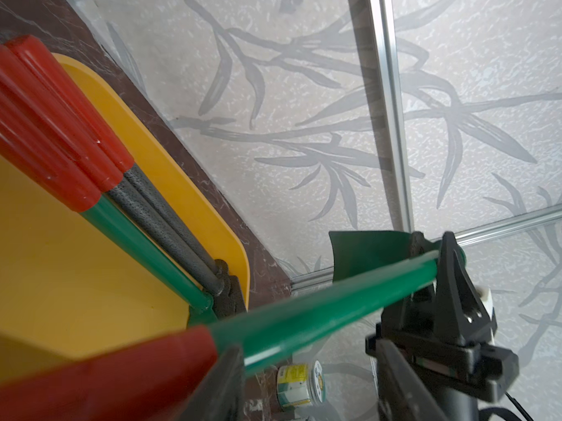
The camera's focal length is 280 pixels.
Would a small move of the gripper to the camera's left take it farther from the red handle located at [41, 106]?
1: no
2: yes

1

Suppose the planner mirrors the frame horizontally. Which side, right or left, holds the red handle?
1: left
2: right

2

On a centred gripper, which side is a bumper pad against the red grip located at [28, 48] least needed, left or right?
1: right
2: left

1

